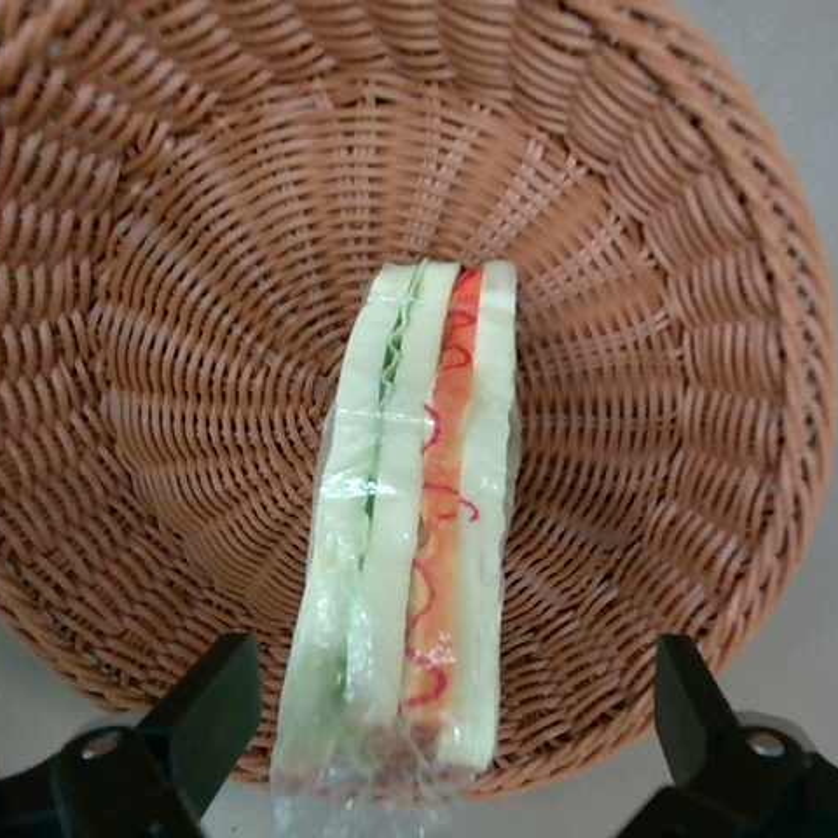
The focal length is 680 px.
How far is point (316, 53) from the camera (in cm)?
20.9
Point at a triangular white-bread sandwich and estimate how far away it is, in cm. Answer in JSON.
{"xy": [407, 542], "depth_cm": 16.4}
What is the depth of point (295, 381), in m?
0.248
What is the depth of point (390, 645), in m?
0.154
